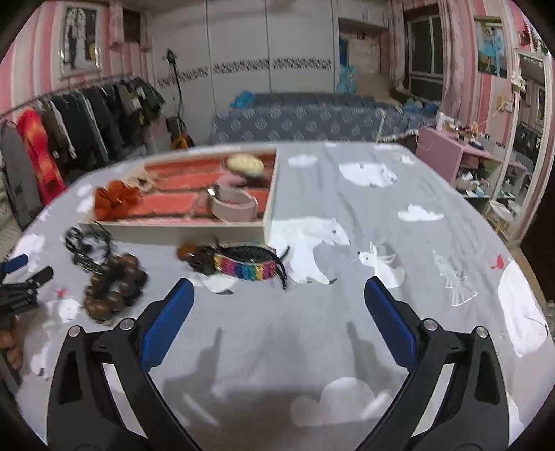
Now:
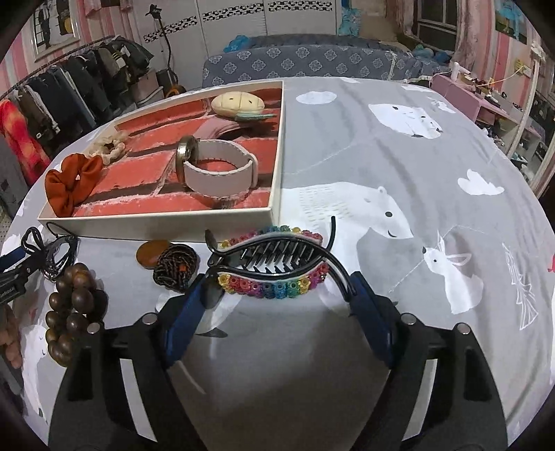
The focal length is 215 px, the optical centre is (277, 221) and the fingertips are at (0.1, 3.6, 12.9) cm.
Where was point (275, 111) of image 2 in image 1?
[270, 170]
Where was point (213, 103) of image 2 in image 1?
[228, 163]
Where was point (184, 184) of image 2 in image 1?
[210, 213]
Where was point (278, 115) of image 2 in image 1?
[272, 173]
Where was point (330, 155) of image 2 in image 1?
[304, 200]
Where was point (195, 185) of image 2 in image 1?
[218, 213]
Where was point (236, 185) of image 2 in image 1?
[243, 216]
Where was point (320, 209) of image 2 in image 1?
[293, 230]
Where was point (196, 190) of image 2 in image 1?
[219, 217]
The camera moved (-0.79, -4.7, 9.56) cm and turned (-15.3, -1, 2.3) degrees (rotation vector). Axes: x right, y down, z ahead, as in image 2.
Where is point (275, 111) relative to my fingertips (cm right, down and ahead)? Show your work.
Same point in image 1: (270, 170)
Lens distortion: small
With the camera's turn undone = (270, 170) rotated by (15.3, 1, -2.3) degrees = (270, 104)
Parallax in y = 104 - 111 = -7 px, too small to triangulate
Depth ≈ 25.4 cm
Right of the camera ≈ -0.3 cm
Down from the camera ≈ -14.3 cm
Offset = (right, down, depth) - fingertips = (-0.3, -14.3, 25.4) - (0.1, 3.6, 12.9) = (-0.4, -17.9, 12.5) cm
Between the fingers? no
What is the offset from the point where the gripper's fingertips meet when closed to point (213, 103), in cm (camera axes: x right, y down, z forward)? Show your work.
Same point in image 1: (228, 163)
Lens distortion: too large to triangulate
Depth ≈ 21.0 cm
Right of the camera ≈ -7.3 cm
Down from the camera ≈ -13.4 cm
Offset = (right, down, depth) - fingertips = (-7.3, -13.4, 21.0) - (0.1, 3.6, 12.9) = (-7.4, -17.0, 8.1) cm
Between the fingers? no
